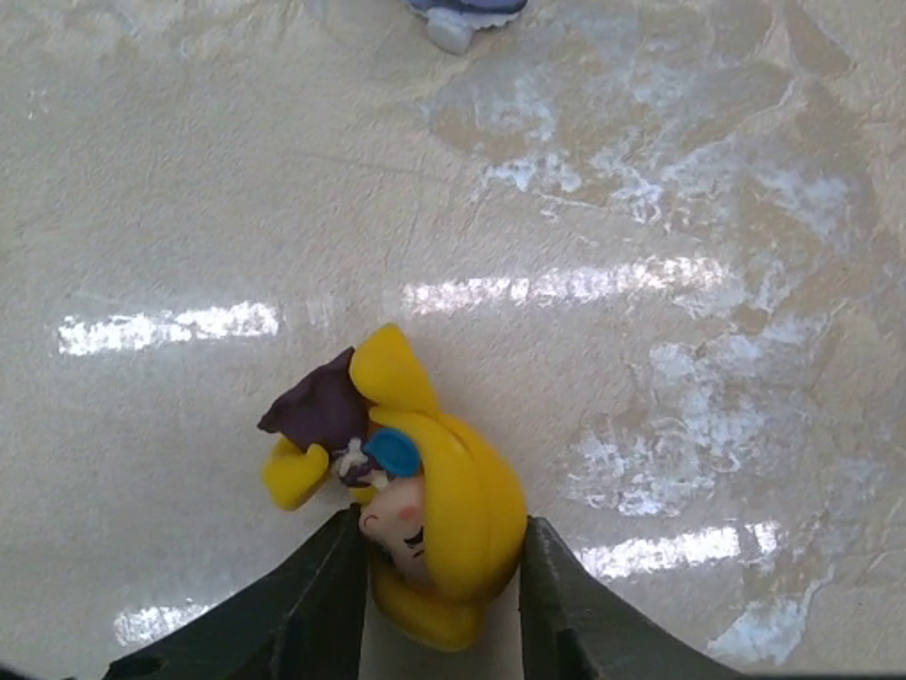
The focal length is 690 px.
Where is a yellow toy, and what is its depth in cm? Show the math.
Position in the image: (441, 498)
Opposite edges: (306, 376), (489, 603)
Size in pixels = √((489 - 306)² + (603 - 376)²) = 292 px
Physical size ≈ 5.4 cm
Depth = focal length · physical size / size in pixels = 690 · 5.4 / 292 = 12.8 cm
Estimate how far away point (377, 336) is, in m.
0.127
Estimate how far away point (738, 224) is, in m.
0.158
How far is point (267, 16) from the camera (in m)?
0.147
